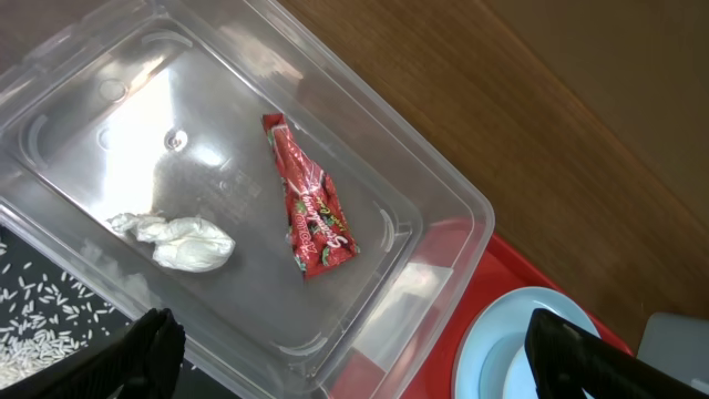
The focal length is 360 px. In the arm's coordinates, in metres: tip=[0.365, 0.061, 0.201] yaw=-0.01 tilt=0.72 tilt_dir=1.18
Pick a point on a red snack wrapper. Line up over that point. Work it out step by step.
Red snack wrapper: pixel (324, 243)
Where the gripper would land: (272, 292)
Offset right in the image ≈ 0.038 m
Offset up in the image ≈ 0.039 m
Image right, in the arm's axes = (cos(yaw), sin(yaw)) = (cos(-0.01), sin(-0.01)) = (1.000, -0.010)
Image up, in the arm's axes = (-sin(yaw), cos(yaw)) = (0.010, 1.000)
Move = offset right × image right + offset up × image up = 0.038 × (1.000, -0.010) + 0.039 × (0.010, 1.000) = (0.038, 0.039) m
Target = tip + move = (0.365, 0.061) + (0.038, 0.039) = (0.403, 0.100) m
Distance to move = √(0.038² + 0.039²) = 0.054 m
Lined up to begin with (within 0.02 m)? 0.054 ≥ 0.02, so no
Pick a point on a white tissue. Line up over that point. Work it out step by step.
White tissue: pixel (193, 244)
Where the gripper would land: (272, 292)
Offset right in the image ≈ -0.059 m
Offset up in the image ≈ 0.033 m
Image right, in the arm's axes = (cos(yaw), sin(yaw)) = (cos(-0.01), sin(-0.01)) = (1.000, -0.010)
Image up, in the arm's axes = (-sin(yaw), cos(yaw)) = (0.010, 1.000)
Move = offset right × image right + offset up × image up = -0.059 × (1.000, -0.010) + 0.033 × (0.010, 1.000) = (-0.059, 0.034) m
Target = tip + move = (0.365, 0.061) + (-0.059, 0.034) = (0.306, 0.095) m
Distance to move = √((-0.059)² + 0.034²) = 0.068 m
Lined up to begin with (within 0.02 m)? 0.068 ≥ 0.02, so no
